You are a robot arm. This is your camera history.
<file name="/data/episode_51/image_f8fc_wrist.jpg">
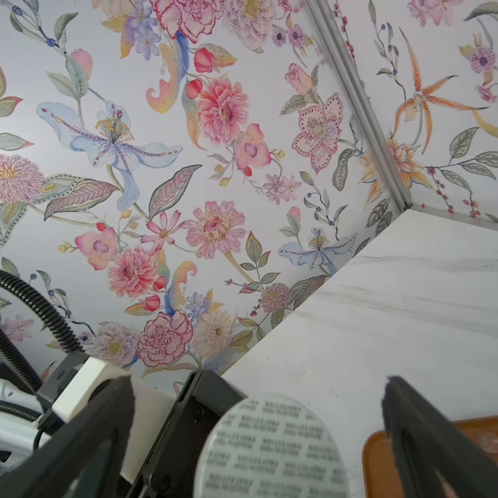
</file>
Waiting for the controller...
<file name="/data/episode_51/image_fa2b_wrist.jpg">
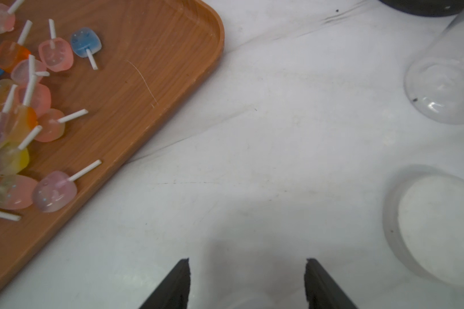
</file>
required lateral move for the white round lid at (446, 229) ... right
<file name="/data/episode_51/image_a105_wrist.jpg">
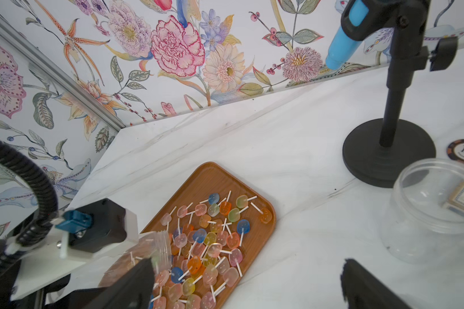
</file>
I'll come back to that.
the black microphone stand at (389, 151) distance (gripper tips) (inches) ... 11
